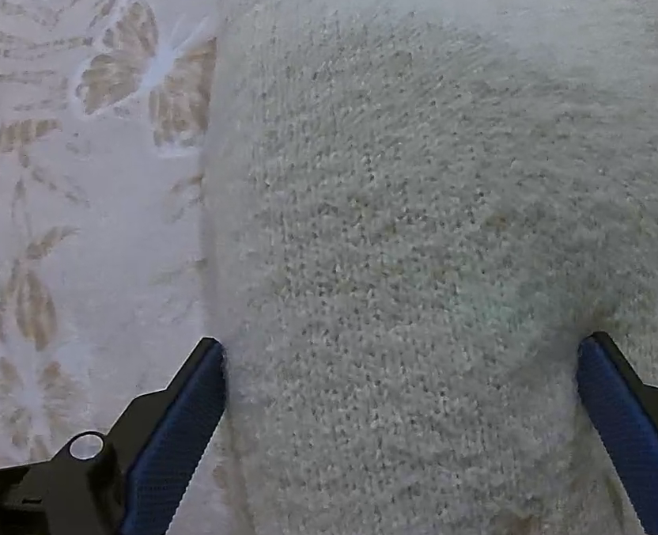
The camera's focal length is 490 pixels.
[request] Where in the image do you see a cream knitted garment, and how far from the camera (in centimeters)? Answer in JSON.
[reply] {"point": [443, 237], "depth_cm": 10.3}
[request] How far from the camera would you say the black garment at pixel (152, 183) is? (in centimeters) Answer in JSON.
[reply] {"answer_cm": null}
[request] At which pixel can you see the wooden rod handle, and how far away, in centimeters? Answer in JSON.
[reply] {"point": null, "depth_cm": null}
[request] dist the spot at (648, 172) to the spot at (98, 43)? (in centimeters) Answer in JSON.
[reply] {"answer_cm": 25.5}
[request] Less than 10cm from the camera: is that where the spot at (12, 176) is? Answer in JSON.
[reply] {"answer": false}
